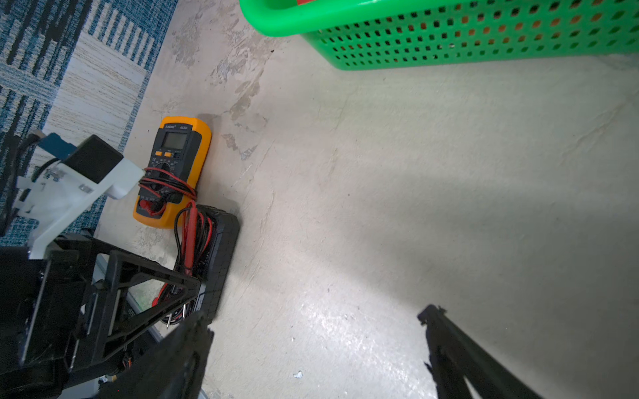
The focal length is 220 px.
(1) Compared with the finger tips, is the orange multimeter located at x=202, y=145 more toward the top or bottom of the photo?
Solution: top
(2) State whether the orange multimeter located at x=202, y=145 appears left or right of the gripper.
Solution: left
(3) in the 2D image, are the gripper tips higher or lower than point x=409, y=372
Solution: higher
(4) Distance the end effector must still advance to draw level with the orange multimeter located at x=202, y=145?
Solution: about 9.4 in
